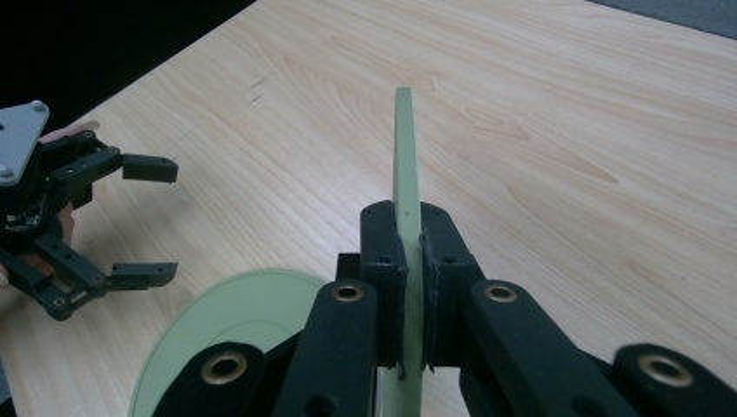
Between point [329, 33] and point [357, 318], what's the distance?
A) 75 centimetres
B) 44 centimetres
B
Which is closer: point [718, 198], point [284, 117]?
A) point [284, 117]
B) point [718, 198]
B
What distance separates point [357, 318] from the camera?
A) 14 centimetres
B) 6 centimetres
B
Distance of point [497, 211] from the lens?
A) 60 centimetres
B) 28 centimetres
B
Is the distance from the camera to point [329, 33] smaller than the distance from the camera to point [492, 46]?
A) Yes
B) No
B
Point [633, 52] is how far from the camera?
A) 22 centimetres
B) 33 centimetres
B
